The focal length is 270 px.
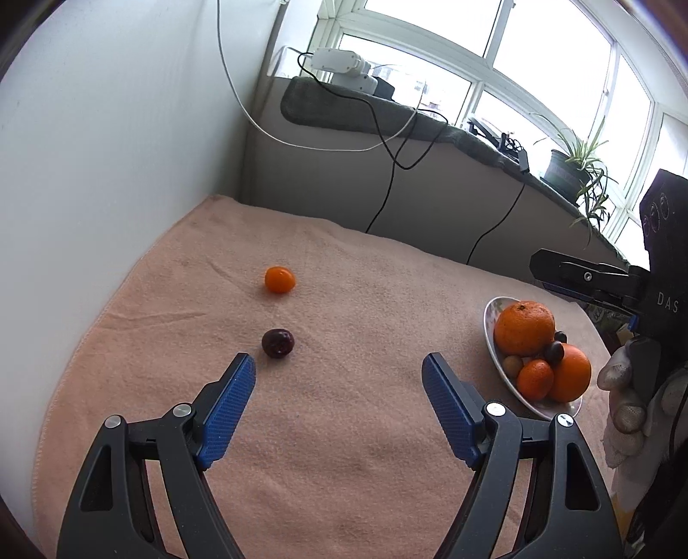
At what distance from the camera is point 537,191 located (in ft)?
1.43

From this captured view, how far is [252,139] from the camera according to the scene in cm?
41.3

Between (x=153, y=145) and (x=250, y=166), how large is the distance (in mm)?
297

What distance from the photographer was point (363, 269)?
0.30 metres

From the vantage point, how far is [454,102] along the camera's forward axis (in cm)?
95.4

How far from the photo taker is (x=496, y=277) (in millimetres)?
406

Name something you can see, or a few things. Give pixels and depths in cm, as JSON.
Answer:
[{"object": "dark plum", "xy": [277, 343], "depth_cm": 18.4}, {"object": "peach towel", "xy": [344, 430], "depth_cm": 15.9}]

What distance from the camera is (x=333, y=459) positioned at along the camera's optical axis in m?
0.14

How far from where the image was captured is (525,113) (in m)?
0.88

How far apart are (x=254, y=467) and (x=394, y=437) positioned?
9.7 centimetres

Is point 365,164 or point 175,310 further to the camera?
point 365,164

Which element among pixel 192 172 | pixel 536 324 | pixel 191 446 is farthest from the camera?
pixel 192 172

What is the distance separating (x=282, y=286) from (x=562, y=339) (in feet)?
1.14

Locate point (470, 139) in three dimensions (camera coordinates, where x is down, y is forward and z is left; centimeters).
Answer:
(-27.3, 39.4, -24.6)

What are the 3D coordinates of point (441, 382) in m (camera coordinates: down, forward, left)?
(0.036, 0.091, -0.039)

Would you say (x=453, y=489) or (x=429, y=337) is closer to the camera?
(x=453, y=489)

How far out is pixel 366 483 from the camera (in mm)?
133

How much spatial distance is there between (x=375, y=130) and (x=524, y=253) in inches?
17.89
